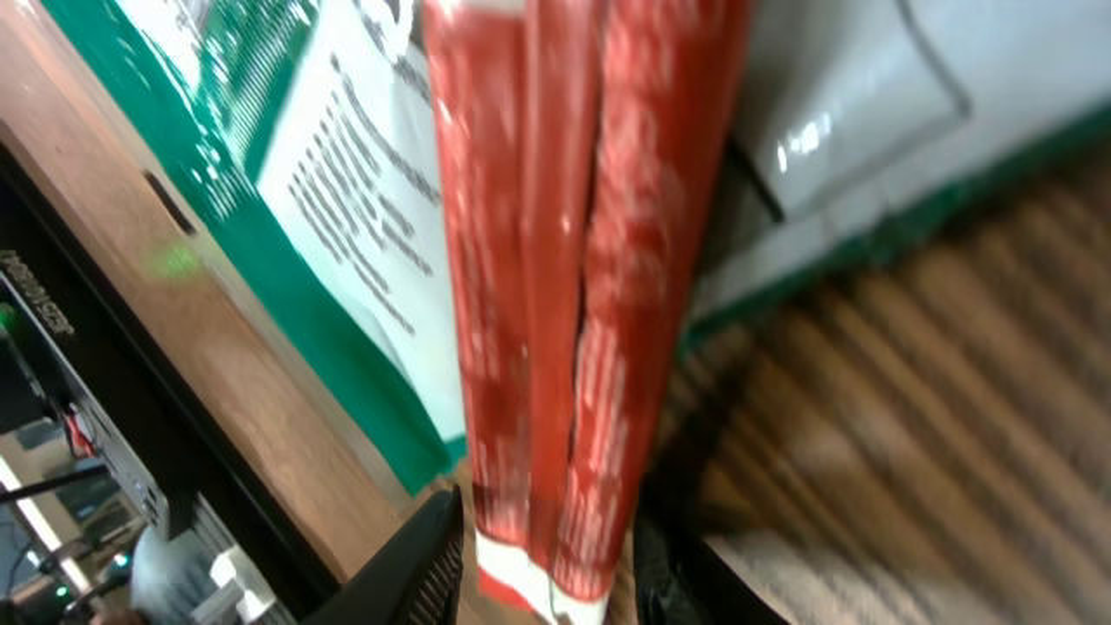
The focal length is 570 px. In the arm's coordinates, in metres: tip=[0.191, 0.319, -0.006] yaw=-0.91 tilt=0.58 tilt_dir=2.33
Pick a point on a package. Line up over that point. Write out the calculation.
Package: pixel (577, 209)
Where the gripper would land: (548, 517)
Gap right in the image ≈ 0.011 m
Gap up in the image ≈ 0.058 m
Image right, in the arm's axes = (cos(yaw), sin(yaw)) = (cos(-0.91), sin(-0.91)) = (0.614, -0.790)
Image up, in the arm's axes = (-sin(yaw), cos(yaw)) = (0.790, 0.614)
Move = gap right × image right + gap up × image up = 0.011 × (0.614, -0.790) + 0.058 × (0.790, 0.614) = (0.053, 0.027) m
Target = tip + move = (0.191, 0.319) + (0.053, 0.027) = (0.244, 0.346) m
Length of the move = √(0.053² + 0.027²) = 0.059 m
Lined up to begin with (within 0.02 m)? 0.059 ≥ 0.02, so no
